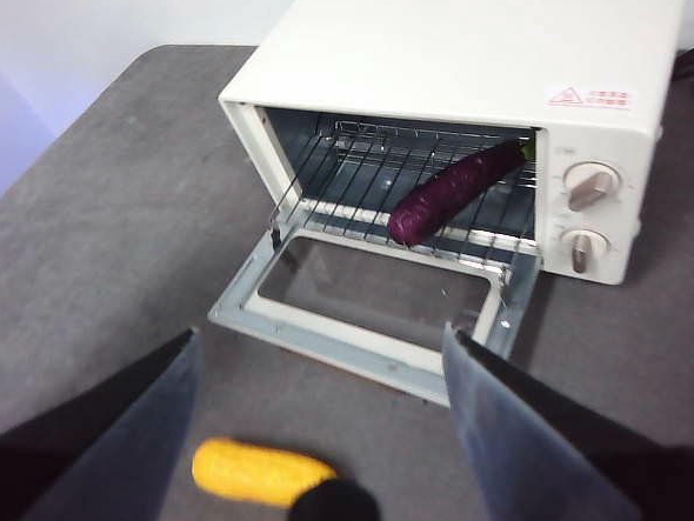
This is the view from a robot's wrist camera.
Which way is the eggplant @ (x=455, y=188) from the fingertips, left or right, and how far in centimeters?
right 10.9
How far is the eggplant @ (x=455, y=188) in front of your fingers, counting only the direction they point in centimeters? Digits only.
33.2
